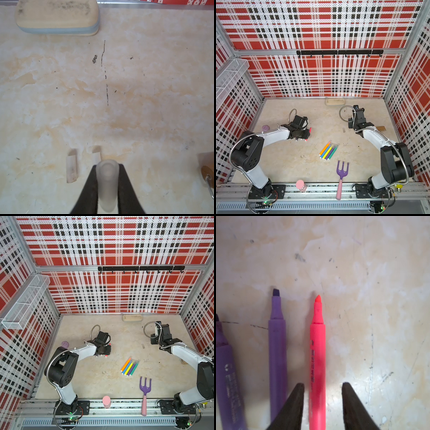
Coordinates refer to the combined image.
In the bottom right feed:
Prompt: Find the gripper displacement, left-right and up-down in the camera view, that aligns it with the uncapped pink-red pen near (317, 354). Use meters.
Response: Left by 0.005 meters and up by 0.013 meters.

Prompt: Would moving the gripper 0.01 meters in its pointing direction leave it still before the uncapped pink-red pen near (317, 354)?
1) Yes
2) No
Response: 1

